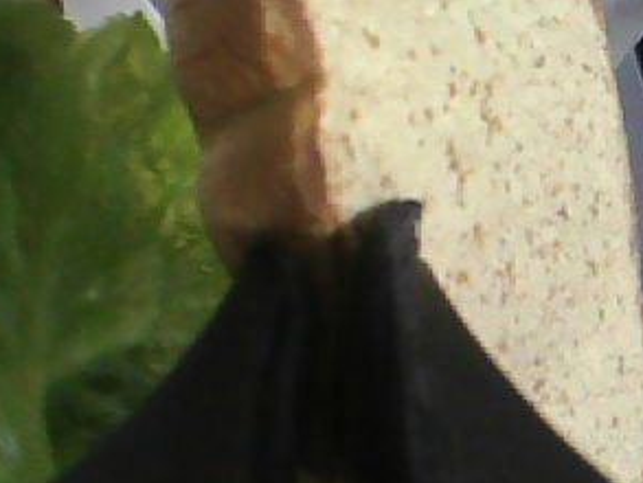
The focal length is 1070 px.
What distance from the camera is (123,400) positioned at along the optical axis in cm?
21.6

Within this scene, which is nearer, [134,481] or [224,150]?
[134,481]

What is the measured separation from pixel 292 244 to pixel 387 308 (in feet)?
0.063

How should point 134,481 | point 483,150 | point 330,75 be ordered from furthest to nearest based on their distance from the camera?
point 483,150 > point 330,75 > point 134,481

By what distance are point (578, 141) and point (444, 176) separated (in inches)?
1.41

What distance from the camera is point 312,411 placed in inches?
4.57

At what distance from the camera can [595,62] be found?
0.168m

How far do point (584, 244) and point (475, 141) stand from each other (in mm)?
32

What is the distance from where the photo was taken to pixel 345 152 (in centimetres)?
12.2

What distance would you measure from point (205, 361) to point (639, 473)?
0.103 m

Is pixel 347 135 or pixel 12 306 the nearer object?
pixel 347 135

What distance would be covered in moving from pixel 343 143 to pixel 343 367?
2.5 cm

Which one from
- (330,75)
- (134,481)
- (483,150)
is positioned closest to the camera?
(134,481)

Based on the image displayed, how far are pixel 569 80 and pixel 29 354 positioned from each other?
111mm

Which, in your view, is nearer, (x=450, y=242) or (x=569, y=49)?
(x=450, y=242)

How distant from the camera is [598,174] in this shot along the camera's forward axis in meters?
0.167

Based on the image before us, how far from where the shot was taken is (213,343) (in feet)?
0.332

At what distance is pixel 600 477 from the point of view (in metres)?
0.084

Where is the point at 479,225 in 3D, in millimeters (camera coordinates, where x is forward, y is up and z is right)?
(143, 2, 21)

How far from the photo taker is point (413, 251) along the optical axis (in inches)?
4.62

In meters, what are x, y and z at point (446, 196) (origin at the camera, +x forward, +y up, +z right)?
(0.138, 0.006, 0.016)

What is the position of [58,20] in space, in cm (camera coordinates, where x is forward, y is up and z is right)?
(23.1, 4.8, -5.7)

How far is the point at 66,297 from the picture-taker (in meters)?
0.212
